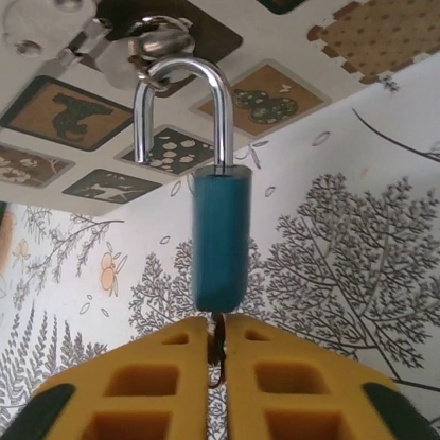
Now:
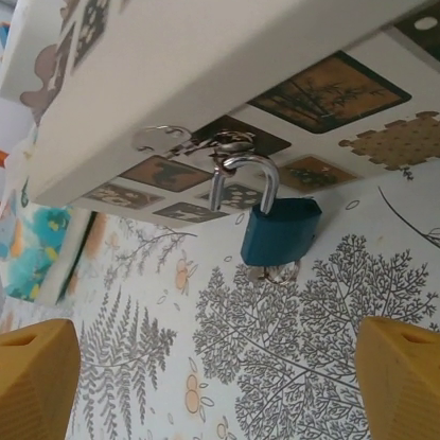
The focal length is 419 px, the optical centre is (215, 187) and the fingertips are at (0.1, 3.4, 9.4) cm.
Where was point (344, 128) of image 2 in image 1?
[317, 0]
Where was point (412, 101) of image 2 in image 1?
out of view
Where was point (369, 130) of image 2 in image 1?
[351, 3]
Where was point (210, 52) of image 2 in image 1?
out of view
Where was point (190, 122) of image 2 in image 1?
out of view
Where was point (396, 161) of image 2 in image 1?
[375, 67]
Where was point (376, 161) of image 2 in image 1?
[351, 68]
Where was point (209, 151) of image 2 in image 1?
[128, 48]
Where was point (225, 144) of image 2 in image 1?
[150, 41]
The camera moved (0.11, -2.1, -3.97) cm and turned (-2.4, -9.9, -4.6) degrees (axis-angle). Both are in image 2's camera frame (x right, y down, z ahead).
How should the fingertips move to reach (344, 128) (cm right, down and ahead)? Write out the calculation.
Same point in image 1: (317, 0)
Lens distortion: small
With the camera's turn undone = (317, 0) rotated by (2.4, 9.9, 4.6) degrees = (418, -22)
Disparity in y = -22 − 128 = -150 px
Pixels from centre = -22 − 187 = -209 px
Depth = (focal length × move down − pixels from centre × move ahead) ÷ disparity = (419 × (-2.1) − (-209) × (-3.97)) ÷ (-150) = (-879.9 − 829.73) ÷ (-150) = -1709.63 ÷ (-150) = 11.4 cm
Right of the camera = (x − centre x) × depth ÷ focal length = (344 − 215) × 11.4 ÷ 419 = 3.5 cm
Down from the camera = (y − centre y) × depth ÷ focal length = (128 − 187) × 11.4 ÷ 419 = -1.6 cm
From the fingertips = (right, down, depth) − fingertips = (3.5, -1.6, 11.4) − (0.1, 3.4, 9.4) = (3.4, -5.0, 2.0) cm
Between the fingers? no
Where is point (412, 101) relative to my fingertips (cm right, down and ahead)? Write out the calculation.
Same point in image 1: out of view, so can't triangulate
Estimated depth ≈ 9.7 cm
Right of the camera = (x − centre x) × depth ÷ focal length = (412 − 215) × 9.7 ÷ 419 = 4.6 cm
Down from the camera = (y − centre y) × depth ÷ focal length = (101 − 187) × 9.7 ÷ 419 = -2.0 cm
From the fingertips = (right, down, depth) − fingertips = (4.6, -2.0, 9.7) − (0.1, 3.4, 9.4) = (4.5, -5.4, 0.3) cm
Between the fingers? no
